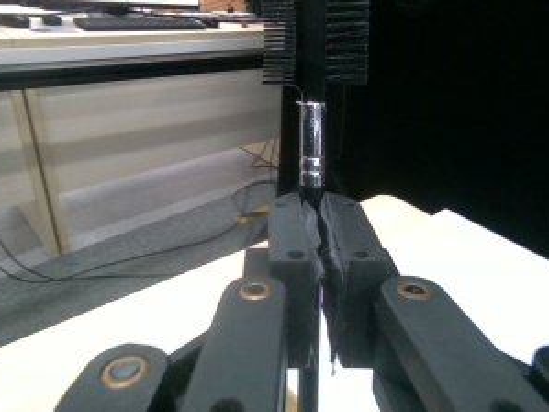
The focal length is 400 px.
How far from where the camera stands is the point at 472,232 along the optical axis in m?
0.527

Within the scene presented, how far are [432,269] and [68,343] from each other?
1.237 feet

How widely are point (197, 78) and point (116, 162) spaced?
0.430 meters

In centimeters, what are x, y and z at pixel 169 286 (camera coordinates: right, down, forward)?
(-11.0, 8.4, 41.9)

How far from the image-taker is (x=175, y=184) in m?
1.748

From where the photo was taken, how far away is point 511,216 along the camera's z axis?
1.005 meters

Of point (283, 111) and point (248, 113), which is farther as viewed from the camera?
point (248, 113)

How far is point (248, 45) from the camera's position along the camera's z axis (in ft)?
4.050

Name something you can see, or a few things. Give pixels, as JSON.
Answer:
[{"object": "desk", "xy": [68, 50]}]

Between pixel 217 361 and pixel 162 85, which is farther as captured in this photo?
pixel 162 85

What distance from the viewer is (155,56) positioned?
38.46 inches

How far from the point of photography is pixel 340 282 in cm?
7.9

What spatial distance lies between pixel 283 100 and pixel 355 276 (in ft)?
4.316

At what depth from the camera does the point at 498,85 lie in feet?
3.115

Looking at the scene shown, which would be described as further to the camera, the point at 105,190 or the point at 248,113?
the point at 248,113

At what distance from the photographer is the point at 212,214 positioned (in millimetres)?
1785

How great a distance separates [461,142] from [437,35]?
0.958 ft

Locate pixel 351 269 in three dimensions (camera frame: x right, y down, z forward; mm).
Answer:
(15, 12, 77)
